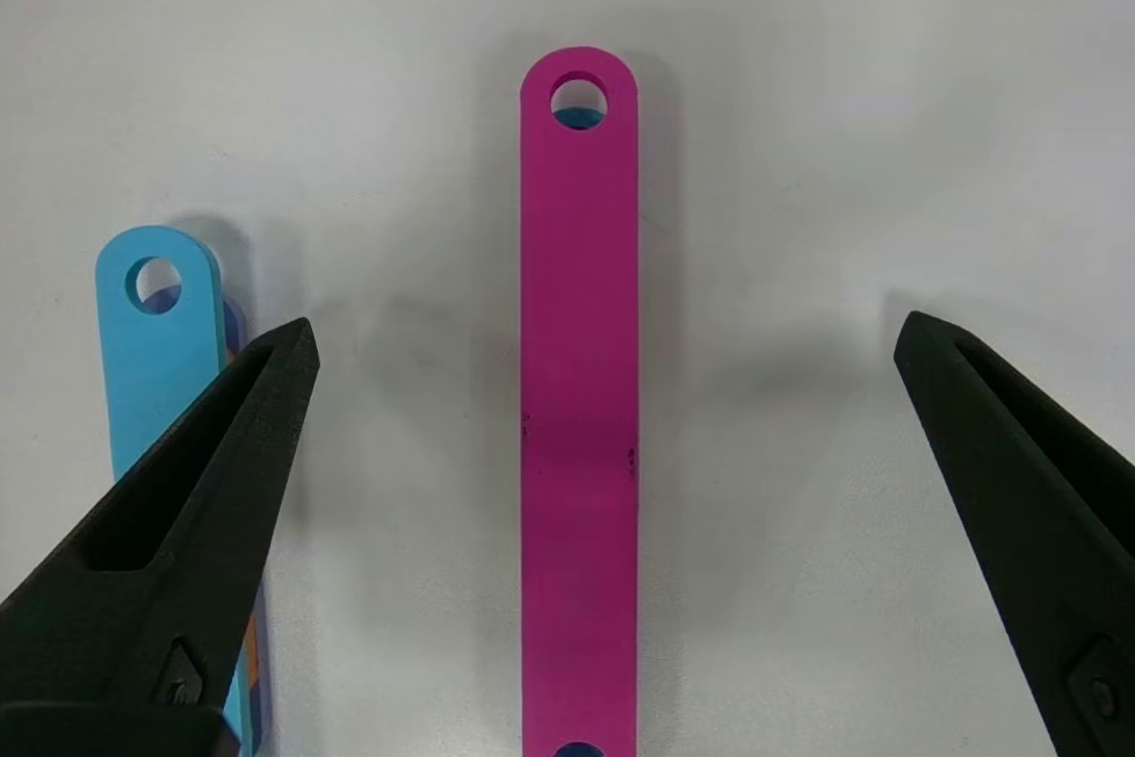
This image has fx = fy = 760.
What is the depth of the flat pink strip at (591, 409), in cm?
12.3
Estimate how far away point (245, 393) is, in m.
0.11
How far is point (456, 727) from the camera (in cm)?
13.7
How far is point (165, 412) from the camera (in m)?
0.13
